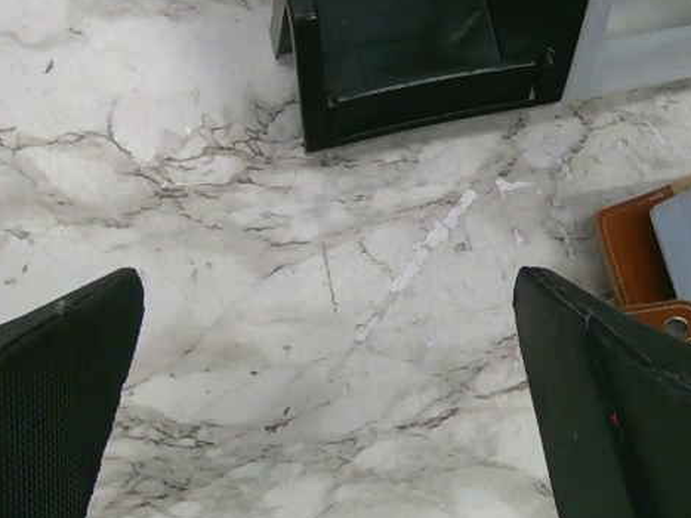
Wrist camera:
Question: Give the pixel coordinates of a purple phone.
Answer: Not in view

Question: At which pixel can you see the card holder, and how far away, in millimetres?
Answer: (632, 246), 288 millimetres

